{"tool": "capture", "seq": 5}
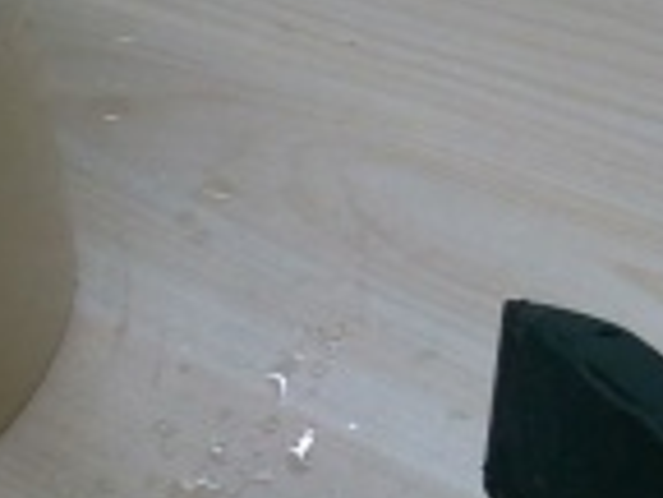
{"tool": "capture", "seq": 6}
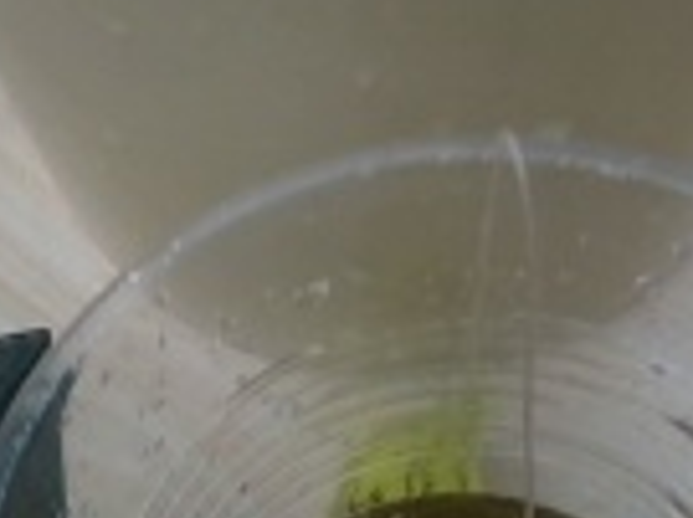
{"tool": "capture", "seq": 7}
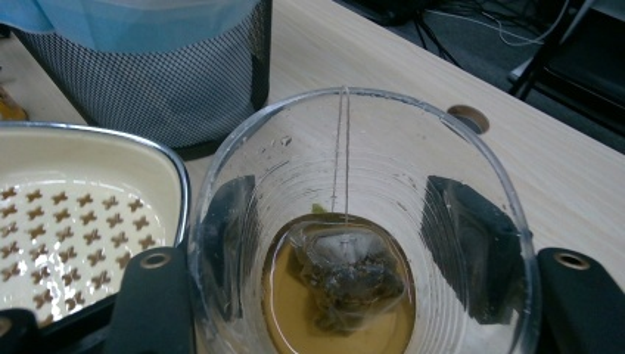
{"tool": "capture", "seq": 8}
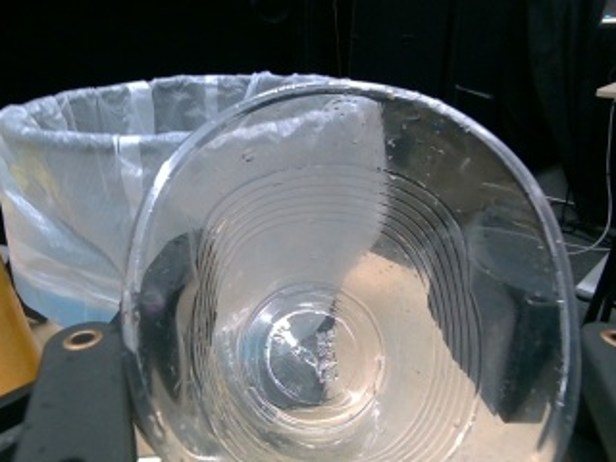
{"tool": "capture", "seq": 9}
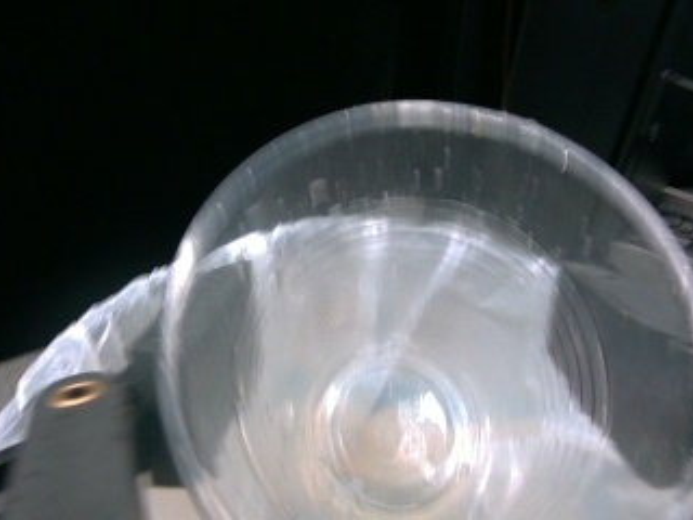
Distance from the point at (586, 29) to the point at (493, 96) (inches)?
12.0

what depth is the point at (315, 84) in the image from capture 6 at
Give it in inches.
5.2

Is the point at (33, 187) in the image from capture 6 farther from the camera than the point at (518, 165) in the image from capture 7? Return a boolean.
false

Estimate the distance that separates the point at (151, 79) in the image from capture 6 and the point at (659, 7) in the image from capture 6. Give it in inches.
2.4

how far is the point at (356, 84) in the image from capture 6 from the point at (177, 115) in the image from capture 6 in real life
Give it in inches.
1.0

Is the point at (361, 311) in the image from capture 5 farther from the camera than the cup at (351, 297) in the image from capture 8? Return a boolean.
true

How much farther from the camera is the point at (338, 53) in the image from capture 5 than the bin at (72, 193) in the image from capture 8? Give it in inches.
3.2

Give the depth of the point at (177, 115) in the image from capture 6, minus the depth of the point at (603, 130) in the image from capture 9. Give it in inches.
-49.2

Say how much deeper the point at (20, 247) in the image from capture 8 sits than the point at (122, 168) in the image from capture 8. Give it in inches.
2.5

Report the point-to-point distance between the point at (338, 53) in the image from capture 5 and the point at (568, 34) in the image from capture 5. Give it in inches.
2.5

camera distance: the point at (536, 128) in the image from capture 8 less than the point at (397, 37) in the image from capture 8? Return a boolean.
false

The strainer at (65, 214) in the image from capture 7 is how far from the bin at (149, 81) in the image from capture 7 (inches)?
4.7

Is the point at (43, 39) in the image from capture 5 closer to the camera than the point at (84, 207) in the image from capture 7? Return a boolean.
false

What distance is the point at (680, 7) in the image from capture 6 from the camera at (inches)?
5.1

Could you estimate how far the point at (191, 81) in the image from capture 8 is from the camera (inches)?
15.0

